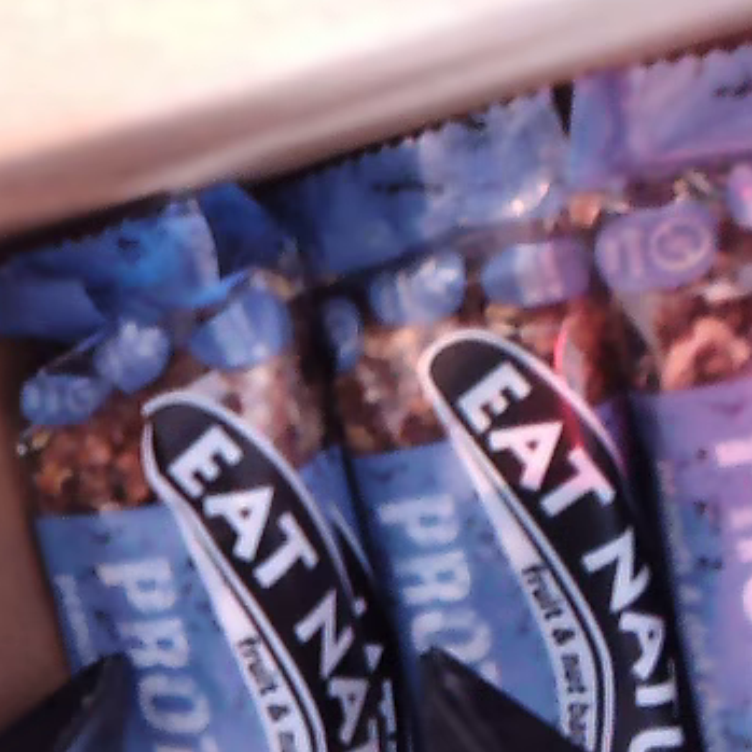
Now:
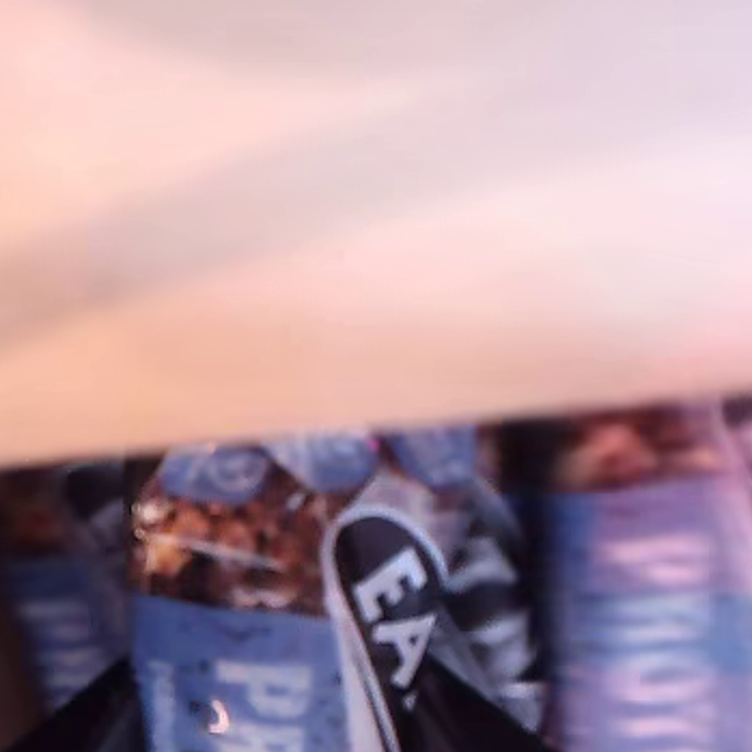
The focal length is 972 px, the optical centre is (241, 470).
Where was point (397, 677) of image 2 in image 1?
moved
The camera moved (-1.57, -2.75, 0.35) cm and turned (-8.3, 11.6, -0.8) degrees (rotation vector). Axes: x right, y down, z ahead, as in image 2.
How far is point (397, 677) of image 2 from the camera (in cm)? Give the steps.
Same point in image 1: it moved, so can't triangulate
Estimated depth ≈ 10.8 cm
